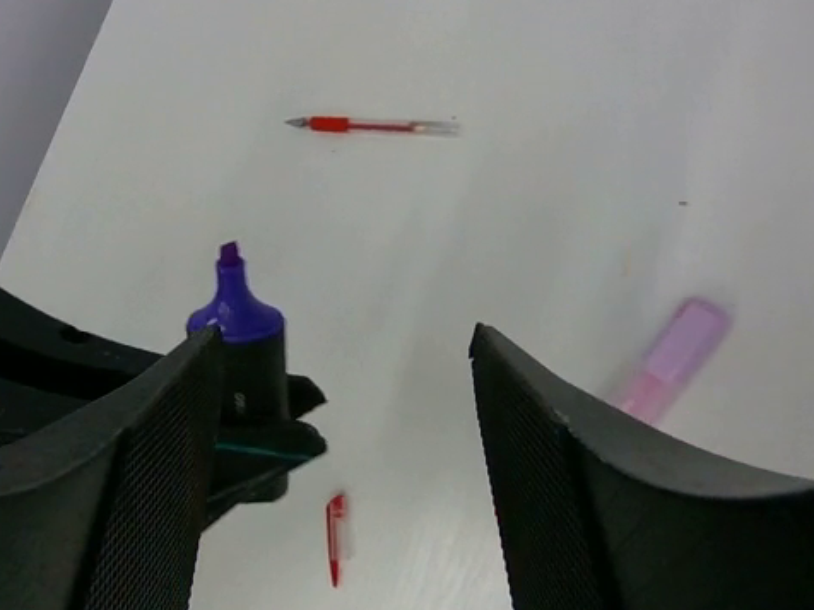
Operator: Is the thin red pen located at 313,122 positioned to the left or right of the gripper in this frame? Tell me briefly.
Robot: That's left.
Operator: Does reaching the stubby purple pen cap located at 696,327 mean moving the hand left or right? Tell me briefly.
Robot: Easy: right.
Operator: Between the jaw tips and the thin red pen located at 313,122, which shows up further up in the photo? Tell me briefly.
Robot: The thin red pen located at 313,122 is further up in the photo.
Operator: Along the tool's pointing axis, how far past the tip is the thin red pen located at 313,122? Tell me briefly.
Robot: 30.8 centimetres or so.
